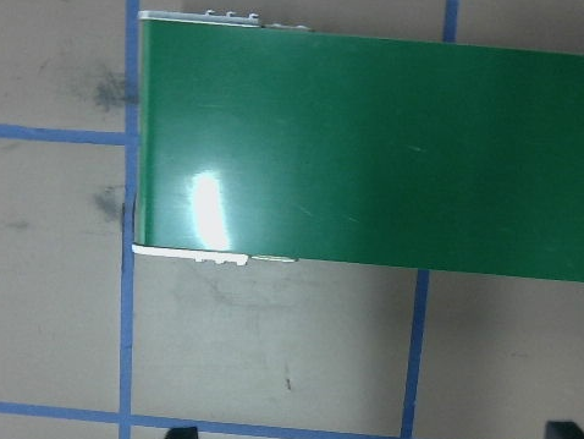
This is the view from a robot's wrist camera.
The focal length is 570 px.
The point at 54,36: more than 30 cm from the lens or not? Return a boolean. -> true
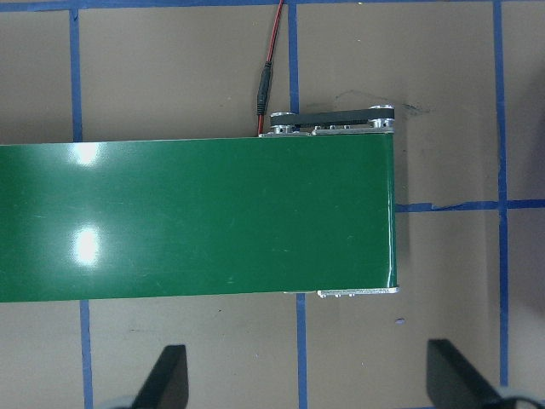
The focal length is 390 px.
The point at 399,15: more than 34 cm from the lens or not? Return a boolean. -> true
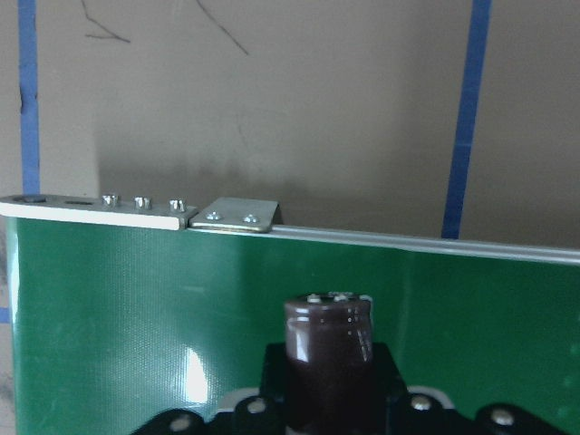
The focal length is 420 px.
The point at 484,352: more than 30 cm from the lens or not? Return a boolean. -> false
